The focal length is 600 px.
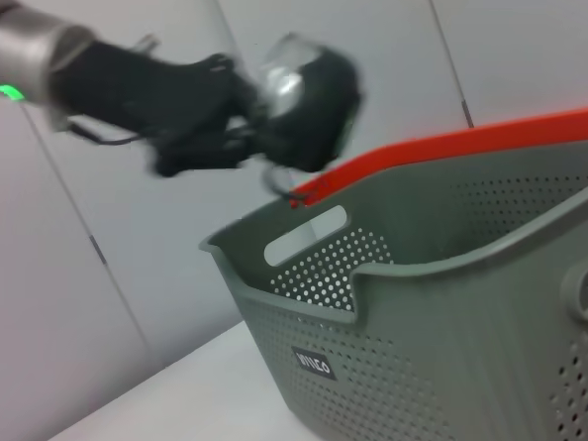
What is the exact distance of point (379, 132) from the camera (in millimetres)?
689

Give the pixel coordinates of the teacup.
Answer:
(289, 66)

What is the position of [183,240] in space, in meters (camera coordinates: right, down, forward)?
(-0.164, 0.029, 0.889)

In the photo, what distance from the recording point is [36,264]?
2.635 feet

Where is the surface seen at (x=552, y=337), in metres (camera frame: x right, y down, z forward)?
(0.139, 0.063, 0.325)

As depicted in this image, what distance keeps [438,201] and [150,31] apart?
1.571 ft

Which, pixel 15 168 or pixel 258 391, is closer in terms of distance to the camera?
pixel 258 391

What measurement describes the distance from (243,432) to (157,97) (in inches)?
13.64

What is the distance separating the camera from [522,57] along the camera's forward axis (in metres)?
0.495

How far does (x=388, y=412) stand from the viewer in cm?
39.6

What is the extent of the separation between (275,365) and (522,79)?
0.322 metres

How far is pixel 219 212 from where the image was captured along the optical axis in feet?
2.983

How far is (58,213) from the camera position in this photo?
813mm

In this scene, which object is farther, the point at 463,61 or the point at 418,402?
the point at 463,61

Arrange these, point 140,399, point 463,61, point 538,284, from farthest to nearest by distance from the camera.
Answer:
1. point 140,399
2. point 463,61
3. point 538,284

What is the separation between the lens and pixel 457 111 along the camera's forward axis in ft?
1.895

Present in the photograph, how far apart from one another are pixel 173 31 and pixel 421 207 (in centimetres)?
45.0

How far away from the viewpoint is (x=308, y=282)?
634mm
